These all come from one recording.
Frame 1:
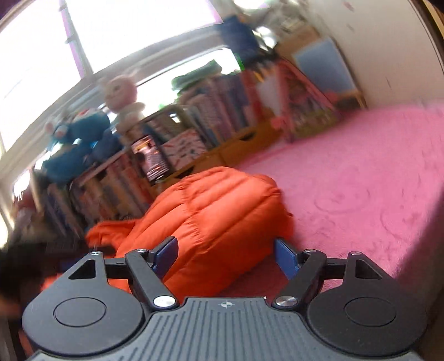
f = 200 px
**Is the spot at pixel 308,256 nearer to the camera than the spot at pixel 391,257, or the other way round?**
the spot at pixel 308,256

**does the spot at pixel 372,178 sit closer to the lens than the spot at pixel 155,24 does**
yes

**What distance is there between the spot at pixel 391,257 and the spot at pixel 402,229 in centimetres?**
3.1 cm

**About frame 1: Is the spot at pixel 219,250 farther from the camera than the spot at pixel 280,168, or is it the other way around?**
the spot at pixel 280,168

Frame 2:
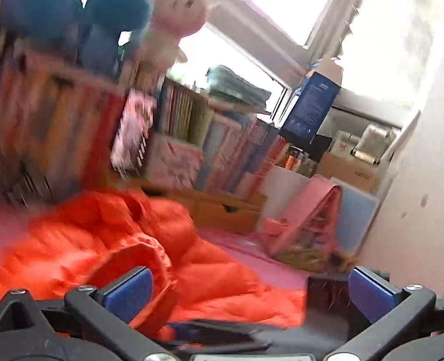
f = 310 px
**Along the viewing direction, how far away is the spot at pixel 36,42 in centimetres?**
39.9 cm

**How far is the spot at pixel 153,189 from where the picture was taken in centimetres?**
62.7 cm

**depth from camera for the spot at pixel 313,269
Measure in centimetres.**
77.9 cm

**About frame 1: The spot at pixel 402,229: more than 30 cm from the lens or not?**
no

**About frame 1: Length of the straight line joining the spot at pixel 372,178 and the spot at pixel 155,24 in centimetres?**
100.4 cm

